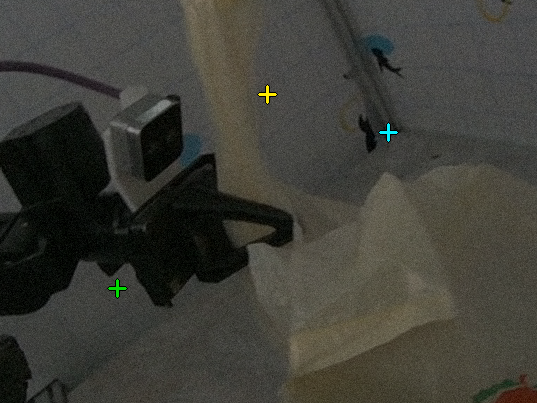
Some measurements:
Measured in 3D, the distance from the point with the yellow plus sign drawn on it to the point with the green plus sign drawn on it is 410 millimeters.
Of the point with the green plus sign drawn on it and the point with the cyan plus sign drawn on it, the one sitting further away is the point with the cyan plus sign drawn on it.
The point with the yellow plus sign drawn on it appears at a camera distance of 950 millimeters.
